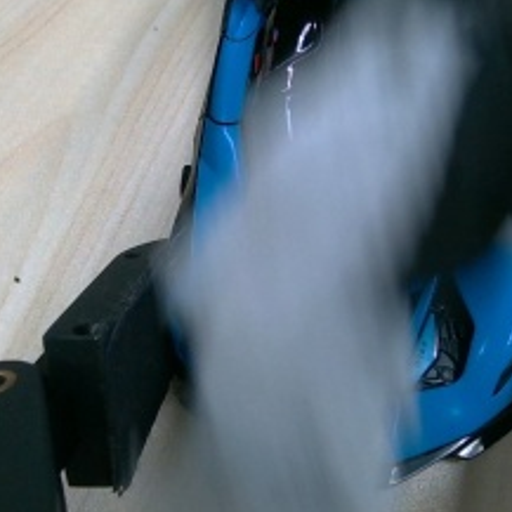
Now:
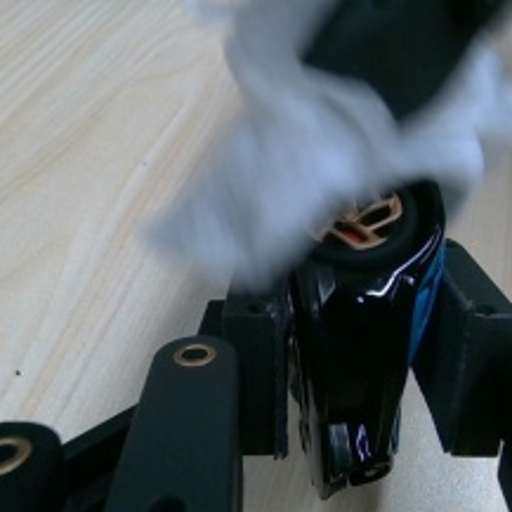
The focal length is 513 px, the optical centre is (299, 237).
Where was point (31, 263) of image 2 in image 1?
[25, 149]
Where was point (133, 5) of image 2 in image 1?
out of view
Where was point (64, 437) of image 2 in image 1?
hidden
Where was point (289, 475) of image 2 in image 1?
hidden
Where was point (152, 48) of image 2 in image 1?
out of view
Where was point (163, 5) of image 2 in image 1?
out of view
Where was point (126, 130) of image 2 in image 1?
out of view
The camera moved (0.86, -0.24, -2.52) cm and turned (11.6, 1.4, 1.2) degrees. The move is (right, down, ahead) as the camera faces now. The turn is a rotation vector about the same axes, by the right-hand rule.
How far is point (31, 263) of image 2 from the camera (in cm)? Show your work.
Same point in image 1: (25, 149)
Lens distortion: small
Corrected for the turn = (25, 149) rotated by (-11.6, -1.4, -1.2) degrees = (12, 259)
Disparity in x = 12 − 31 = -19 px
Pixels from centre = 12 − 299 = -287 px
Depth = (focal length × move right − pixels from centre × move ahead) / disparity = (513 × 0.86 − (-287) × (-2.52)) / (-19) = (441.18 − 723.24) / (-19) = -282.06 / (-19) = 14.8 cm
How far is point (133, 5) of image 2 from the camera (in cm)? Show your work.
Same point in image 1: out of view, so can't triangulate
Depth by eye ≈ 24.2 cm
